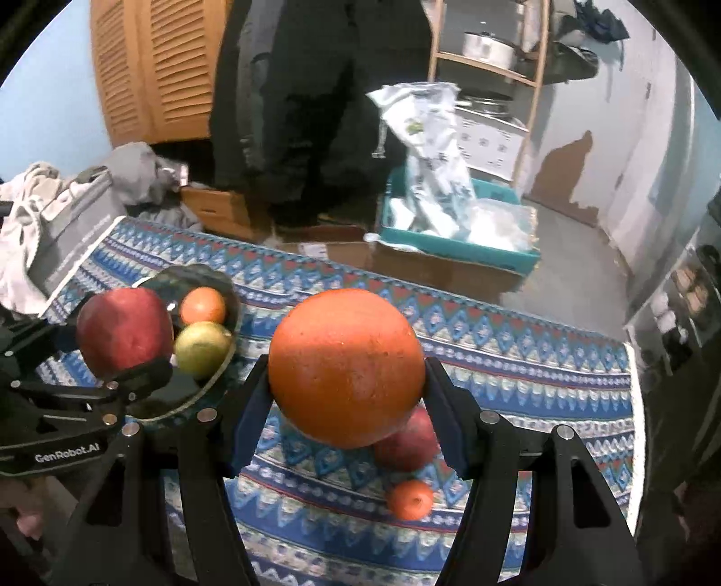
The camera is separated from the small apple at x=408, y=444 by 0.224 m.
Of the pair the point at x=541, y=171 and the patterned cloth at x=518, y=374, the one farther out is the point at x=541, y=171.
The image puts the point at x=249, y=416 at a depth of 0.080 m.
The depth of the point at x=312, y=130 is 0.533 m.
Looking through the camera, the point at x=284, y=452 is about 0.245 m away.
The distance between the lens and the point at x=408, y=96 is 0.436 m.
Measured from the camera, the point at x=392, y=154 is 0.580 m away.
Measured from the camera, the point at x=557, y=269 is 0.994 m away.
